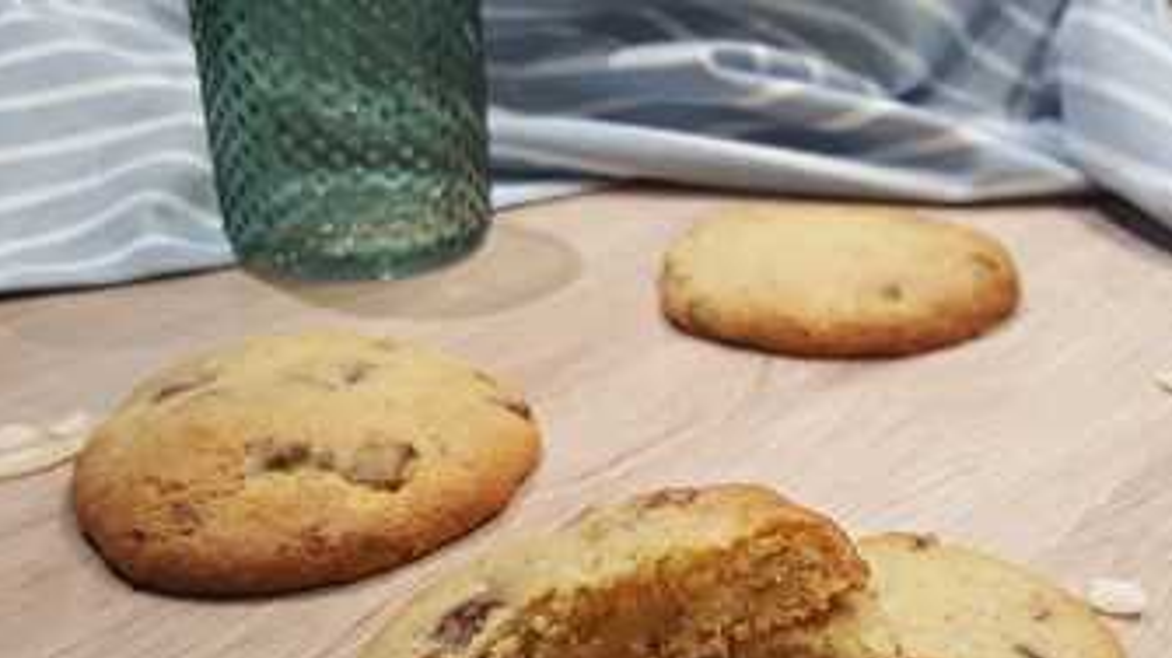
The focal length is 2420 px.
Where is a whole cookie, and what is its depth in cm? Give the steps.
Location: (299, 463)
Opposite edges: (75, 498), (537, 428)
Apparent span = √((537 − 75)² + (498 − 428)²) = 467 px
Real span ≈ 7.8 cm
Depth = focal length × real span / apparent span = 2420 × 7.8 / 467 = 40.4 cm
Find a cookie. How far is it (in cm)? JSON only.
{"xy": [568, 635], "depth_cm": 34.3}
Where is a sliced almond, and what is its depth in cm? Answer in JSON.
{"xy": [26, 463], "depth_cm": 43.0}
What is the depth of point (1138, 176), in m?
0.54
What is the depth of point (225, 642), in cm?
38.3
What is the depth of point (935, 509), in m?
0.42
